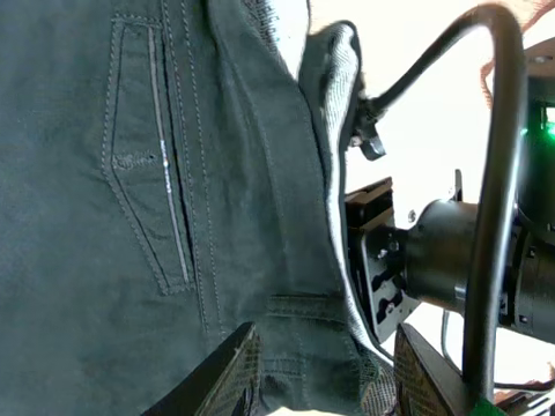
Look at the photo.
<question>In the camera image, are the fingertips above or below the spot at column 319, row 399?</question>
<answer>above</answer>
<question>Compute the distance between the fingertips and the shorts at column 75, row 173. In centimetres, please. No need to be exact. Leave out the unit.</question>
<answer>19</answer>
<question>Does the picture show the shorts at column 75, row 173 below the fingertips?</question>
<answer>no</answer>
